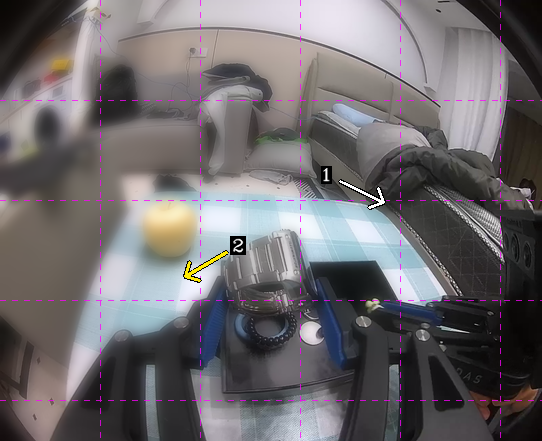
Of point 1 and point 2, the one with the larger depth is point 1.
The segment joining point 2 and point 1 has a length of 75.2 centimeters.
